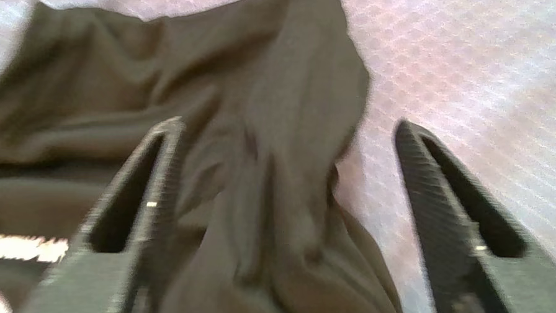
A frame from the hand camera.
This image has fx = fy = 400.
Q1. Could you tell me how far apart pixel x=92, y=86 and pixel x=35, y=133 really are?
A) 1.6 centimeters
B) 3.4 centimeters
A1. B) 3.4 centimeters

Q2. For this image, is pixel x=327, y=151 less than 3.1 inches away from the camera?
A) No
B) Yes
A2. A) No

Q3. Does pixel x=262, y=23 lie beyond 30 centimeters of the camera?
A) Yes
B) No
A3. B) No

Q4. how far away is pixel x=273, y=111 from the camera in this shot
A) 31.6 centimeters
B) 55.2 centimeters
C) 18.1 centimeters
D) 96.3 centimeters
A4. C) 18.1 centimeters

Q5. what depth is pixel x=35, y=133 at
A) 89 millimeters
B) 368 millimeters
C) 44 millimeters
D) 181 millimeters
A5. D) 181 millimeters

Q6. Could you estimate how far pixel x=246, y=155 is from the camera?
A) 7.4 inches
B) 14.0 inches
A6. A) 7.4 inches

